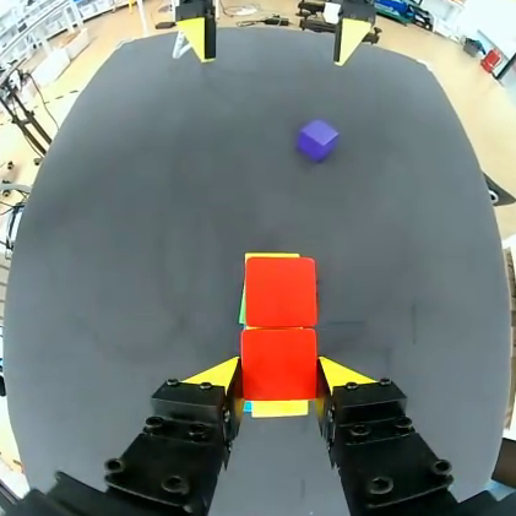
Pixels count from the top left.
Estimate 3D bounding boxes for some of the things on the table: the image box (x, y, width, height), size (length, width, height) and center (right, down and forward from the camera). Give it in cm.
- purple cube: [298, 120, 40, 42], [3.5, 3.5, 2.9], [6.3, -12.7, 25.7] cm

